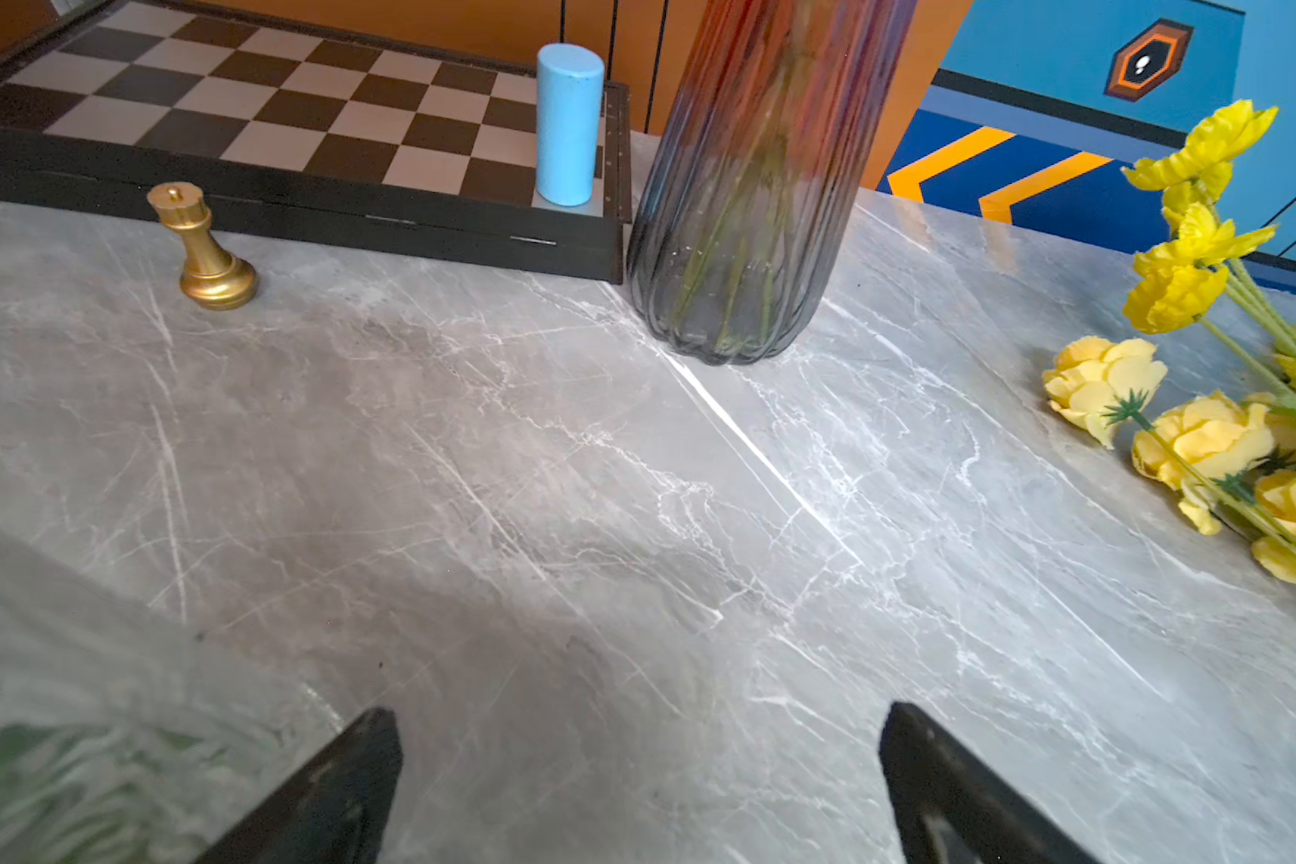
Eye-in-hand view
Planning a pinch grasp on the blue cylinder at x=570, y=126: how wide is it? 28 mm.
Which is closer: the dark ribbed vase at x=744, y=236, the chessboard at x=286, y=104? The dark ribbed vase.
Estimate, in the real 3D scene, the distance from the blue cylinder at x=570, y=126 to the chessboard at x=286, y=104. 164 mm.
